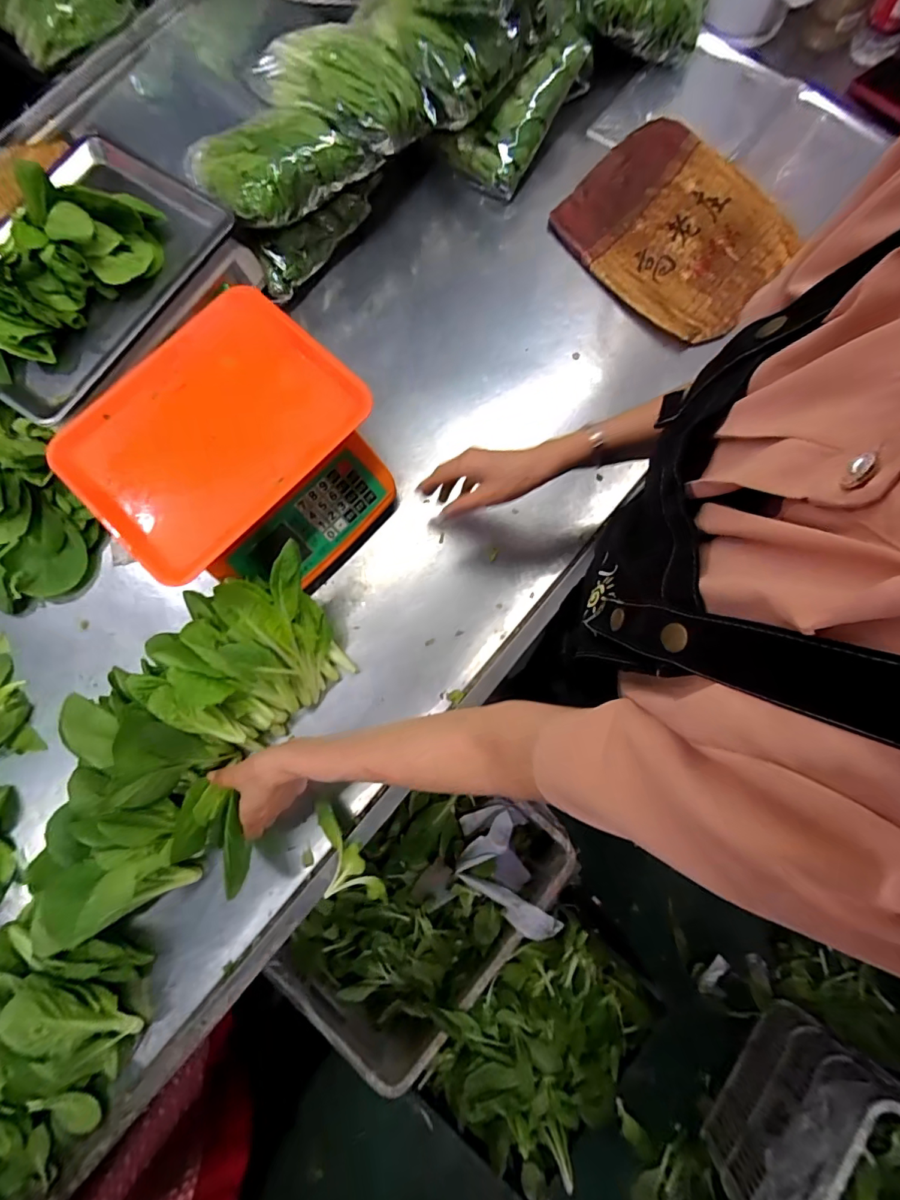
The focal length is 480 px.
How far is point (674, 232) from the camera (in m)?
0.639
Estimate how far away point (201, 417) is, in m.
0.512
